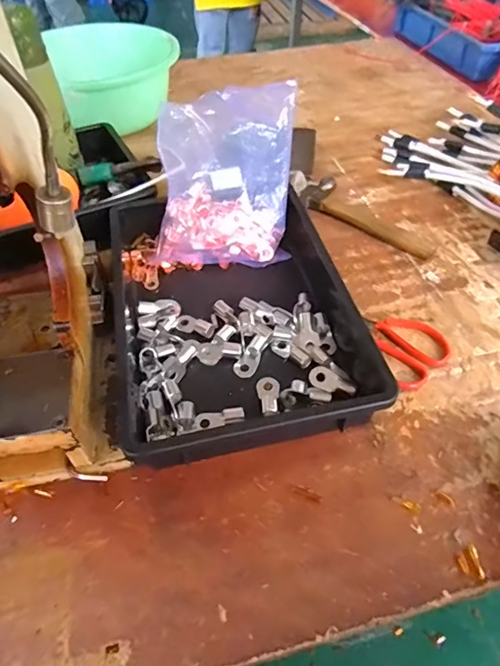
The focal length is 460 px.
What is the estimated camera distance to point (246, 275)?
0.61 meters

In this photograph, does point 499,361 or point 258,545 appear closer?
point 258,545

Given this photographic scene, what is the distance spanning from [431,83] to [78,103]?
0.74 meters

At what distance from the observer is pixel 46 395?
385mm

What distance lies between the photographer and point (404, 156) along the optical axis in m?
0.76

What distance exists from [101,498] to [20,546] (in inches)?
2.85

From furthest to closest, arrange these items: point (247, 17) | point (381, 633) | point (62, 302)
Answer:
point (247, 17) > point (381, 633) > point (62, 302)

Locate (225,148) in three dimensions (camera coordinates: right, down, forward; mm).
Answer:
(-32, -245, 608)

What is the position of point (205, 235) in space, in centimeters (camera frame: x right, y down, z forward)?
(-5.7, -12.4, 58.4)

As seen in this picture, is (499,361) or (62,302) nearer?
(62,302)

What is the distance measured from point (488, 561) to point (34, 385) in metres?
0.40

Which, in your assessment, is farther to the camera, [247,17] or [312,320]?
[247,17]

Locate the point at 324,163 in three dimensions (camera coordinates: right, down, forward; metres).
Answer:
(0.126, -0.288, 0.777)

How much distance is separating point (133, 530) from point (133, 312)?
0.24m

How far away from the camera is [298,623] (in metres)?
0.34

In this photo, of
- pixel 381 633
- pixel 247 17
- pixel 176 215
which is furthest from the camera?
pixel 247 17

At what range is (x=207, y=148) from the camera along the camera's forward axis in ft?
1.99

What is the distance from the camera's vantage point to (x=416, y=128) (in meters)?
0.91

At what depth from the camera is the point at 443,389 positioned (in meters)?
0.48

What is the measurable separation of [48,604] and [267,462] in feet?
0.69

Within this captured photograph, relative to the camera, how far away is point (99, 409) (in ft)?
1.49

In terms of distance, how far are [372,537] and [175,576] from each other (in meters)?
0.17

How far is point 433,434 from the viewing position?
0.45 metres
